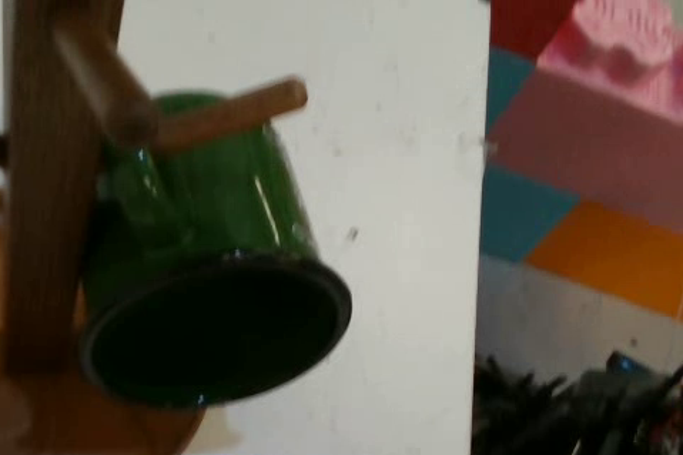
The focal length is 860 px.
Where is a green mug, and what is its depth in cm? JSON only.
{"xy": [216, 304], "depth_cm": 32.5}
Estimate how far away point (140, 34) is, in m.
0.46
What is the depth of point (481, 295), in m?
1.25
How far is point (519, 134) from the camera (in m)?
1.06
